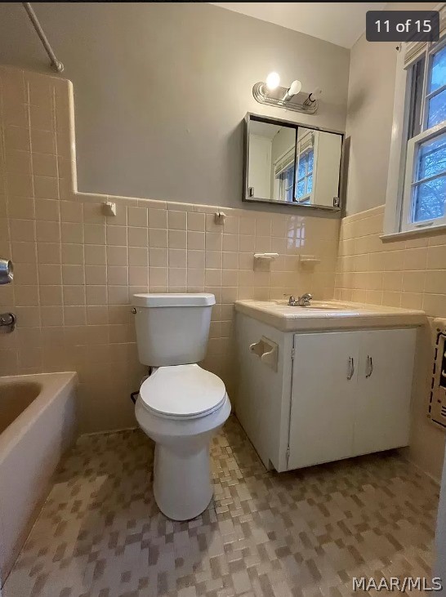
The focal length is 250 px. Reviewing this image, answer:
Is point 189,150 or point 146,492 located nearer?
point 146,492

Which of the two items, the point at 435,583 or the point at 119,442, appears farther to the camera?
the point at 119,442

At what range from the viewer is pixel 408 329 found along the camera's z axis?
1218mm

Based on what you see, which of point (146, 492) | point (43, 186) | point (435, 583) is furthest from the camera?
point (43, 186)

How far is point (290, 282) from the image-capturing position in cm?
171

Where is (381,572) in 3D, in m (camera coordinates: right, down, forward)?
(0.51, 0.88, 0.80)

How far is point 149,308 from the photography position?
127cm

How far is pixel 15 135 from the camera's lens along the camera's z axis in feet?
4.00

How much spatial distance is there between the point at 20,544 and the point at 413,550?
1.34 m

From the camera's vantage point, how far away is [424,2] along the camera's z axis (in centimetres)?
106

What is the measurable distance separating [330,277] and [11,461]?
6.18ft

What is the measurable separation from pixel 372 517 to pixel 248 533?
1.64 ft

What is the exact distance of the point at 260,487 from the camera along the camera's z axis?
1.11 metres

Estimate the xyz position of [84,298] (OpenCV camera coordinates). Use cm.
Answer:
(-76, 0, 138)

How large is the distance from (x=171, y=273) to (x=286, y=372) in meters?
0.86

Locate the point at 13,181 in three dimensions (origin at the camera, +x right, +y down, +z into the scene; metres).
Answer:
(-1.04, -0.58, 1.24)

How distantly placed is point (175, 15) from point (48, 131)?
941 mm

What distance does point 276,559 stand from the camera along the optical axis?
2.72ft

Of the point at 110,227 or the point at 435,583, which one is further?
the point at 110,227

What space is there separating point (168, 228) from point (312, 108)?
1223 millimetres

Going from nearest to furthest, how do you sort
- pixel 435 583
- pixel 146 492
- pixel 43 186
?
1. pixel 435 583
2. pixel 146 492
3. pixel 43 186

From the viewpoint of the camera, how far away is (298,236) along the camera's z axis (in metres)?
1.70

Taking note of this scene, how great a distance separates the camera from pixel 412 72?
1.32 metres
